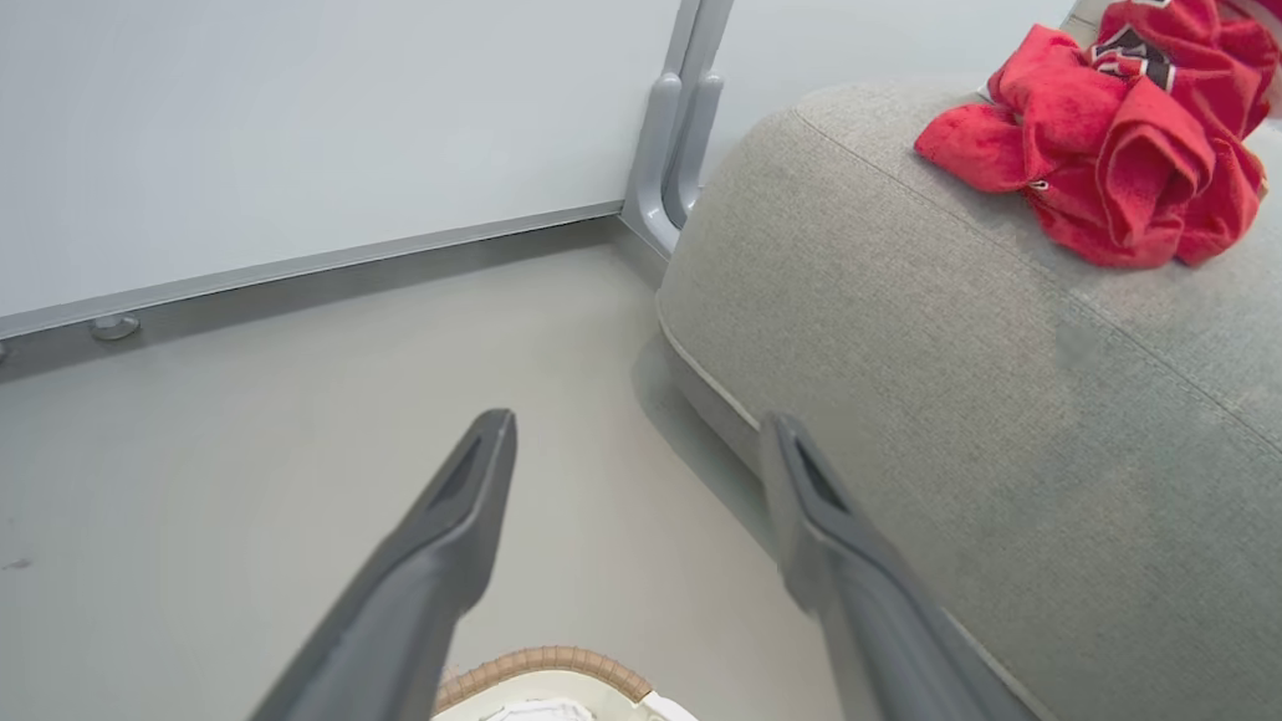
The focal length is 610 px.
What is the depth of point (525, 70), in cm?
56.7
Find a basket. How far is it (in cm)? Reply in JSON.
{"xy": [537, 674], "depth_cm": 31.3}
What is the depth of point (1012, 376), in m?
0.348
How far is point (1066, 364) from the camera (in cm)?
33.3
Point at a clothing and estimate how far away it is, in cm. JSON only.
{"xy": [1118, 121], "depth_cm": 29.6}
